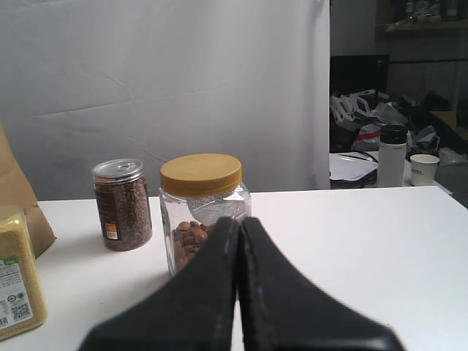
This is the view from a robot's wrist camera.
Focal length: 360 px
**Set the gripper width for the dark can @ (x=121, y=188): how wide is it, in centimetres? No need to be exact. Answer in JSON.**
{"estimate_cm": 7}

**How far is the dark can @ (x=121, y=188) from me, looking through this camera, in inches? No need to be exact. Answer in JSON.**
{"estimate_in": 20}

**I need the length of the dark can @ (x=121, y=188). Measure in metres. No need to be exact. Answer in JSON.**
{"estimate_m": 0.14}

